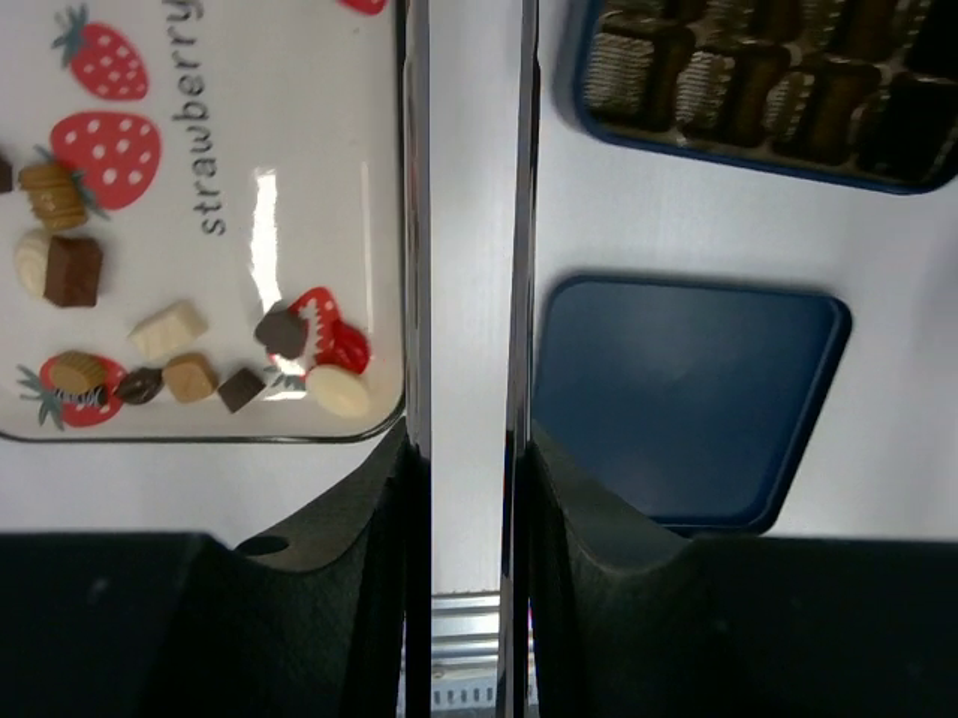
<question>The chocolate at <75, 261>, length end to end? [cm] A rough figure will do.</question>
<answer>3 cm.</answer>
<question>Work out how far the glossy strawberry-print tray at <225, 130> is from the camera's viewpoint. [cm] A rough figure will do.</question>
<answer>29 cm.</answer>
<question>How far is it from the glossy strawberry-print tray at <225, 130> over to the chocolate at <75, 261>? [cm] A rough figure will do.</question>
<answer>10 cm.</answer>
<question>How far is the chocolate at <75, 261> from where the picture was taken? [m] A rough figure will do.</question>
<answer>0.29 m.</answer>
